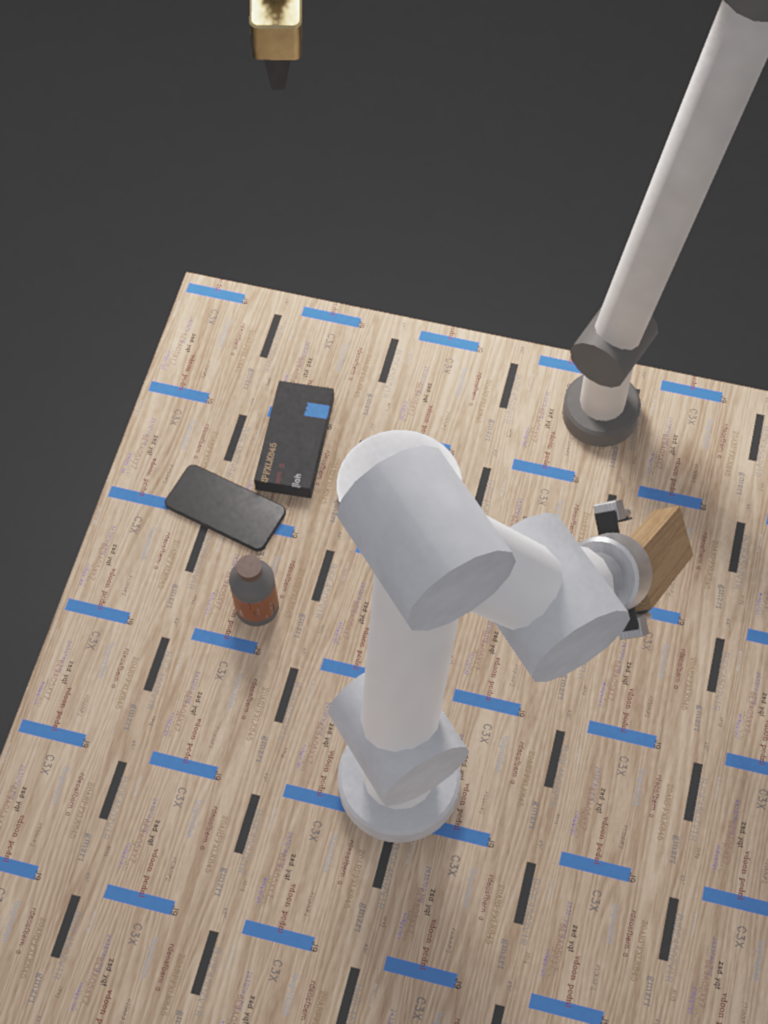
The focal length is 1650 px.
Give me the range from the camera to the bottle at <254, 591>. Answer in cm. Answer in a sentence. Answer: Its depth is about 195 centimetres.
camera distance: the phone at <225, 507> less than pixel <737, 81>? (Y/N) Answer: N
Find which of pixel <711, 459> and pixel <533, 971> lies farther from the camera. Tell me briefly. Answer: Probably pixel <711, 459>.
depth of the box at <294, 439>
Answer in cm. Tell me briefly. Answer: Roughly 212 centimetres.
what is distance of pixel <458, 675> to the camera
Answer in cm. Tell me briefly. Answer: Estimated at 199 centimetres.
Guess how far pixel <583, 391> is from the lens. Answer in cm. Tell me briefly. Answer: 210 centimetres from the camera.
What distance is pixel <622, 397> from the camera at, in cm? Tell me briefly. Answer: 208 centimetres.
